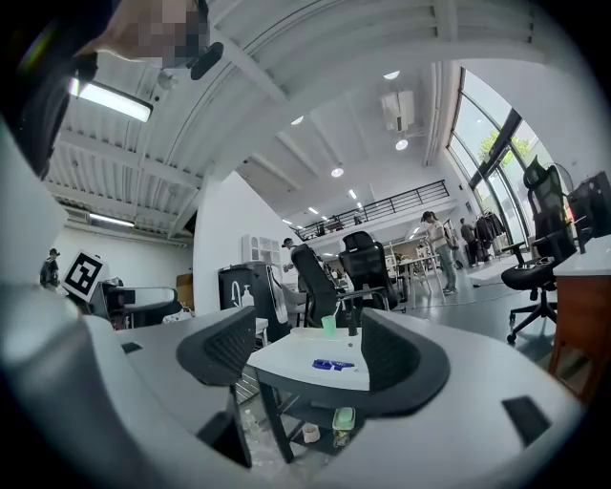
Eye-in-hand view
Looking from the camera, how much further away is the surface at (303, 128) than the surface at (196, 203)? (in metres)
2.2 meters

Looking from the camera, how much further away is the surface at (258, 226) than the surface at (221, 181)? (in metres)
1.6 meters

Looking from the camera, how much further away is the surface at (373, 148) than the surface at (266, 253)? (in metres)
1.7 meters

What's the range from the camera to the surface at (406, 127)? (in metres)
3.4 meters

Checking: how far is the surface at (373, 148) from the surface at (258, 226)? (in metres)
5.4 meters

How far apart, point to point, are the surface at (196, 203) and the surface at (406, 127)? (in metres)
6.1 meters

